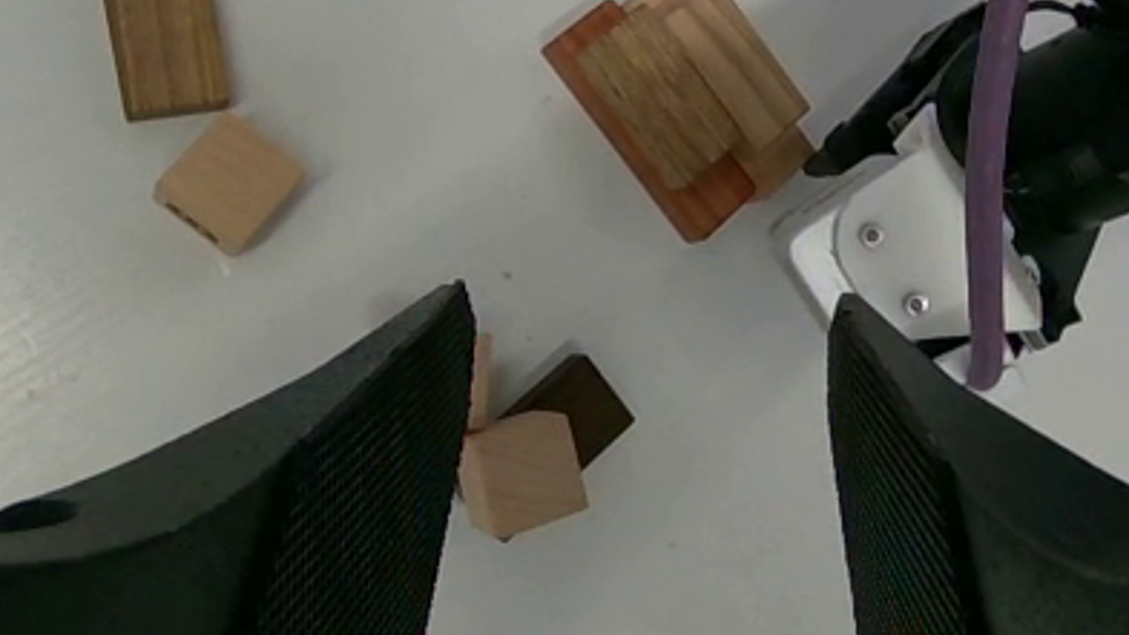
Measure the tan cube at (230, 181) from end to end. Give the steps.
Real size ≈ 3.2 cm
Opposite edges: (193, 227), (266, 139)
Size in pixels = √((266 − 193)² + (227 − 139)²) = 114 px
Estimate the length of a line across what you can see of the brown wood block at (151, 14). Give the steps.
Real size ≈ 3.0 cm
Opposite edges: (107, 23), (211, 4)
Size in pixels = √((211 − 107)² + (23 − 4)²) = 106 px
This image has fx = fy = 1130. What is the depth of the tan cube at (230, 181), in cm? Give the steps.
Distance = focal length × real size ÷ size in pixels = 1130 × 3.2 ÷ 114 = 31.7 cm
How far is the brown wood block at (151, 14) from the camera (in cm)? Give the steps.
Distance = focal length × real size ÷ size in pixels = 1130 × 3.0 ÷ 106 = 32.0 cm
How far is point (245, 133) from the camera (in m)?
0.327
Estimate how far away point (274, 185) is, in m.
0.328
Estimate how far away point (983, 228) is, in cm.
23.4
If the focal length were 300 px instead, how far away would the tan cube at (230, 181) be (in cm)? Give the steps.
Distance = focal length × real size ÷ size in pixels = 300 × 3.2 ÷ 114 = 8.4 cm
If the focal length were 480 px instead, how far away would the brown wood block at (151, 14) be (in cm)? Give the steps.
Distance = focal length × real size ÷ size in pixels = 480 × 3.0 ÷ 106 = 13.6 cm
